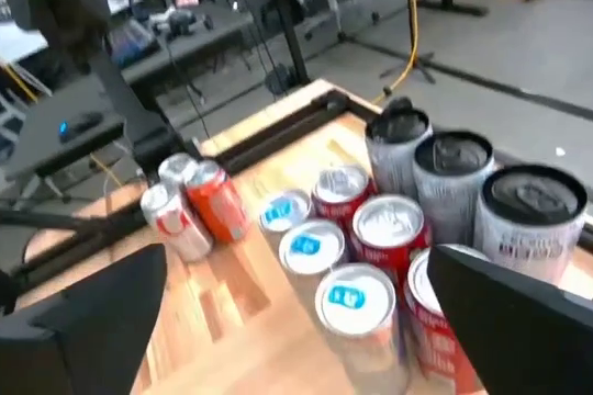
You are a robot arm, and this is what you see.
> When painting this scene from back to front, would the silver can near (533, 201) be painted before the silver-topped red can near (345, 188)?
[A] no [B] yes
A
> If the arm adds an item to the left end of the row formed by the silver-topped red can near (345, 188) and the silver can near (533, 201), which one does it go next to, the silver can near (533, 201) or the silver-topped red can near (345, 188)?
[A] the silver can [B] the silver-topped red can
B
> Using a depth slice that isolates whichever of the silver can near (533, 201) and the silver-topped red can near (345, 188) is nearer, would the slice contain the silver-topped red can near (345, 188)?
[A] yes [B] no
B
